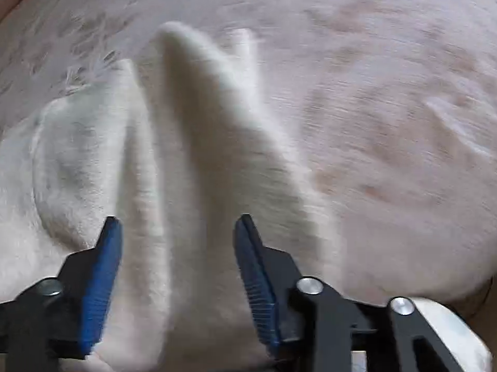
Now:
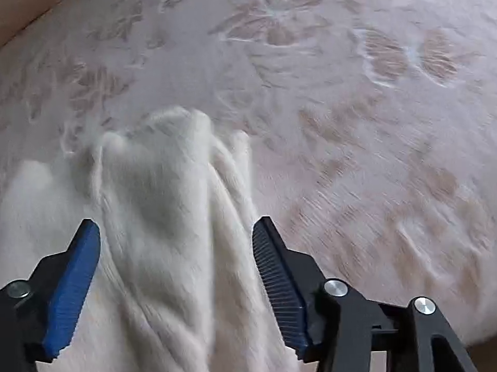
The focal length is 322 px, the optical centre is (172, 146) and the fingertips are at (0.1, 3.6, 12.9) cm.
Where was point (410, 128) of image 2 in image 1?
[418, 15]
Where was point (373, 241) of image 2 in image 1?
[403, 117]
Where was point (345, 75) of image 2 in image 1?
out of view
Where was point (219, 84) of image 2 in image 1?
[220, 2]
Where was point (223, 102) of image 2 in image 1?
[226, 15]
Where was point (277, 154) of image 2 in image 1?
[287, 50]
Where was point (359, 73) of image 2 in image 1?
out of view
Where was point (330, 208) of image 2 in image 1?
[350, 91]
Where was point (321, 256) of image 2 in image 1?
[351, 139]
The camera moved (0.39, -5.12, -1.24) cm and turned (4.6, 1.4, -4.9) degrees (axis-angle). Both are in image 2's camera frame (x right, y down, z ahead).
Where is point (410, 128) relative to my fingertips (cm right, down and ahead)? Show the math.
In image 1: (418, 15)
Lens distortion: too large to triangulate
Estimated depth ≈ 18.8 cm
Right of the camera ≈ 17.4 cm
Down from the camera ≈ -1.4 cm
From the fingertips = (right, down, depth) - fingertips = (17.4, -1.4, 18.8) - (0.1, 3.6, 12.9) = (17.3, -5.0, 5.9) cm
Is that point where the fingertips would close? no
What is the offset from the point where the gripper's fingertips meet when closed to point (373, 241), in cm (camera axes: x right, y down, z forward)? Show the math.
In image 1: (403, 117)
Lens distortion: too large to triangulate
Estimated depth ≈ 16.4 cm
Right of the camera ≈ 12.4 cm
Down from the camera ≈ 5.8 cm
From the fingertips = (right, down, depth) - fingertips = (12.4, 5.8, 16.4) - (0.1, 3.6, 12.9) = (12.3, 2.2, 3.5) cm
Is that point where the fingertips would close? no
